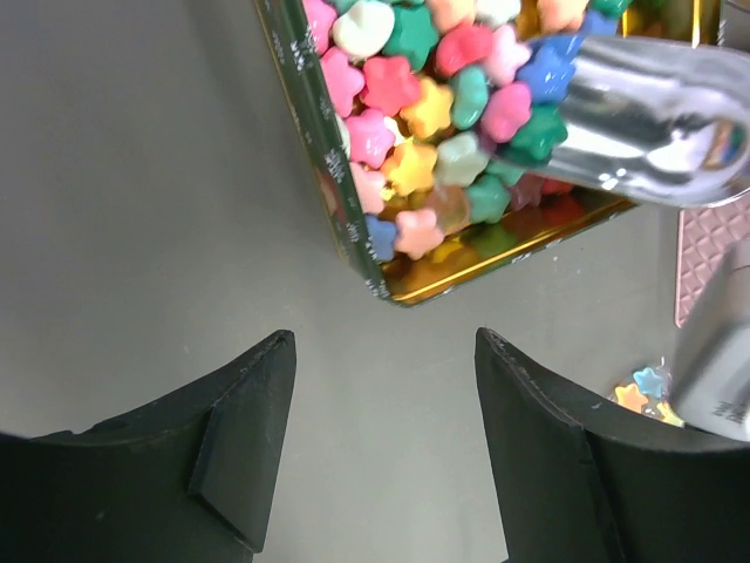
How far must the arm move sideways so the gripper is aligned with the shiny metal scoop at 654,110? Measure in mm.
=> right: 104
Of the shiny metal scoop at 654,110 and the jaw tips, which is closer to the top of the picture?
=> the shiny metal scoop at 654,110
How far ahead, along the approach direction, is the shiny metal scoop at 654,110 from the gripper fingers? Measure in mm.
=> 83
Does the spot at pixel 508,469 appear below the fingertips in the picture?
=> yes
